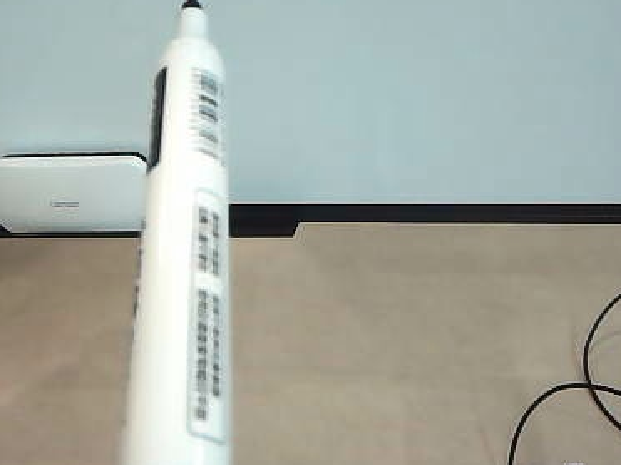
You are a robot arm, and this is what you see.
How far would I have to move to get from point (402, 320) to point (424, 116) in a straight line?
A. 2.29 meters B. 0.22 meters C. 1.06 meters D. 0.49 meters
Answer: C
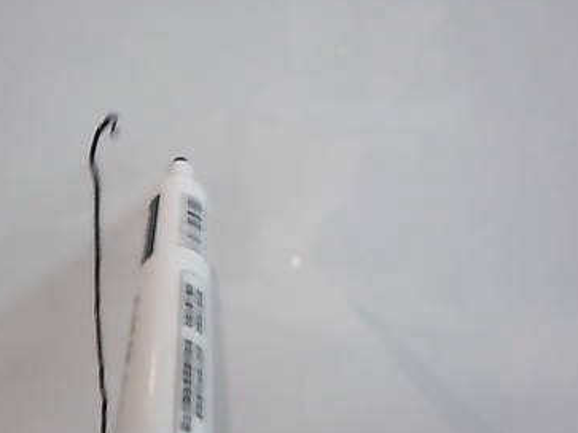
How far would I have to move to get from point (543, 365) to point (64, 368) in a straight line?
A. 0.10 meters B. 0.18 meters
Answer: B
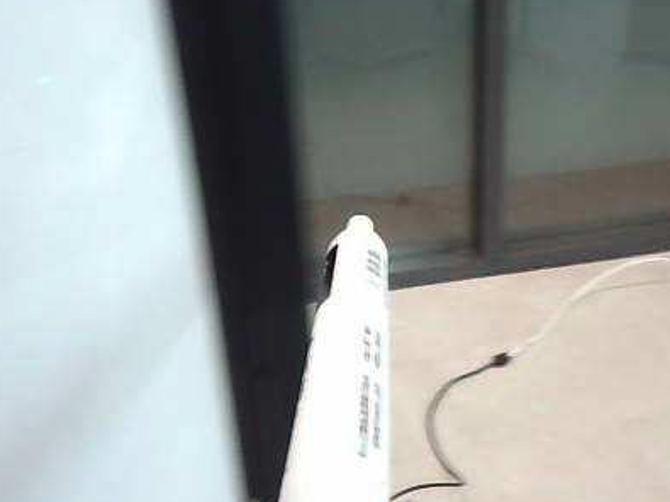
How far would I have to move to get from point (625, 441) to point (302, 185) in a straight line?
A. 1.51 meters B. 0.72 meters C. 3.17 meters D. 0.34 meters
Answer: A
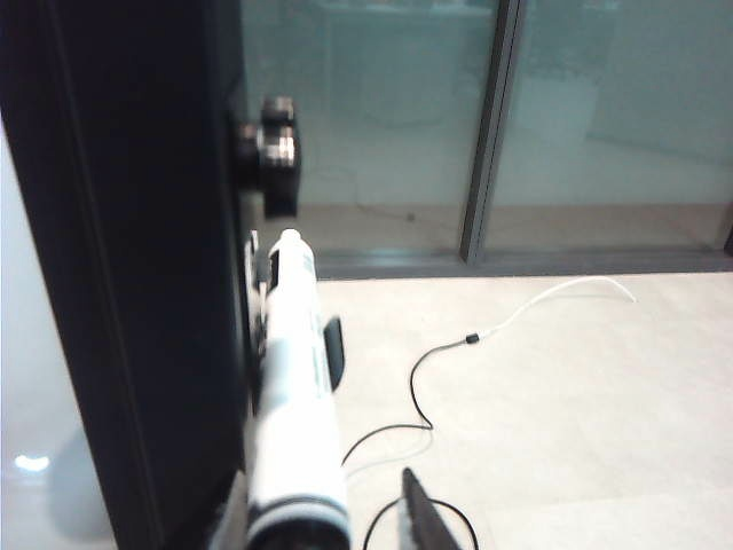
How far would I have to move to get from point (67, 160) to point (525, 220) in a straight line?
A. 3.43 meters B. 1.91 meters
Answer: B
